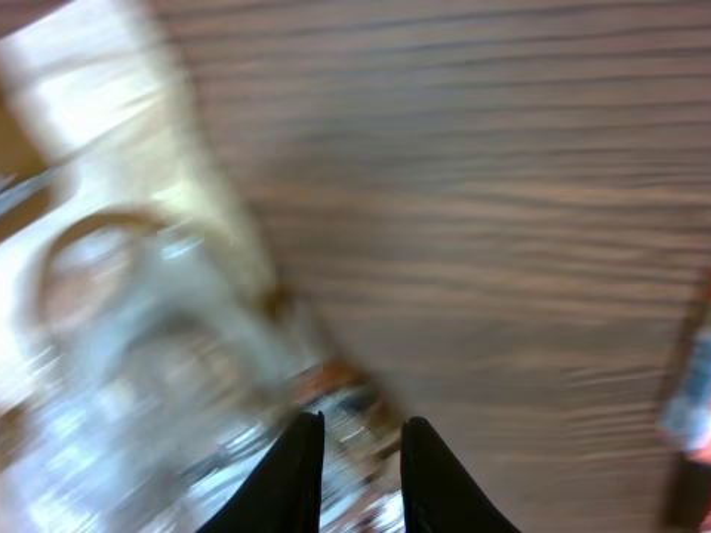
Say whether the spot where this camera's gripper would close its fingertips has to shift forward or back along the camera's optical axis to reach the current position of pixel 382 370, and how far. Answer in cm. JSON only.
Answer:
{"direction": "forward", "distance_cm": 9.7}

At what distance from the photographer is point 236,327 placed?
0.603 feet

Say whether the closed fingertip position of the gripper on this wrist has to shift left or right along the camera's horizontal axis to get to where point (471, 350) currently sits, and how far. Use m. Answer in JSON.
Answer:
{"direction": "right", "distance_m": 0.045}

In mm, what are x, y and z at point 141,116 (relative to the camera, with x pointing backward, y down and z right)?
(-174, -54, -77)

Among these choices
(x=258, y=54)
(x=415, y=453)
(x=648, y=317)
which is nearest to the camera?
(x=415, y=453)

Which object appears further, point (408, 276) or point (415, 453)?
point (408, 276)

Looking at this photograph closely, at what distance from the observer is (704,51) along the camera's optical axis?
177mm

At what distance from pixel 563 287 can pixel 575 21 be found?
10.0 cm

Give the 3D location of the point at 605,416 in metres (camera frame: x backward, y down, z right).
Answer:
(-0.198, 0.063, 0.105)

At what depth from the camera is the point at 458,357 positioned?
192 millimetres

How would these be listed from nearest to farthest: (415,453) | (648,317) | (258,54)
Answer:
1. (415,453)
2. (258,54)
3. (648,317)

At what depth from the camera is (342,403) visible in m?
0.19

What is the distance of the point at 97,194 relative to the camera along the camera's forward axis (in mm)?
177

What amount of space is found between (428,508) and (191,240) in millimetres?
143

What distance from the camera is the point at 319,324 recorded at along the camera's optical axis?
18.8cm

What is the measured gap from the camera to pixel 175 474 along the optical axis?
0.614 feet

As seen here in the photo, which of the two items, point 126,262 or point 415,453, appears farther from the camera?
point 126,262

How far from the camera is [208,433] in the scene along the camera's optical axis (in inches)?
7.36

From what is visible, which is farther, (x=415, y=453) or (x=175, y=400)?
(x=175, y=400)

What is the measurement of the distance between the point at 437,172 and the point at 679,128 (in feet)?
0.31

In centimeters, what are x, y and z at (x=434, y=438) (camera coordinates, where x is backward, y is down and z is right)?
(-8.0, 2.9, 1.3)

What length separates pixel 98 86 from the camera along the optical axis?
6.76 inches

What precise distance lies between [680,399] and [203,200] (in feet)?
0.66

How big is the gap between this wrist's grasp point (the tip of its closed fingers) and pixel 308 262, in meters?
0.10

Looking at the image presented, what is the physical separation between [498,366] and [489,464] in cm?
4.3

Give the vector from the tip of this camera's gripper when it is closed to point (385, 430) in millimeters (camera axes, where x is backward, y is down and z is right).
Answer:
(-99, 32, 11)

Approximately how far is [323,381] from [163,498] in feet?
0.25
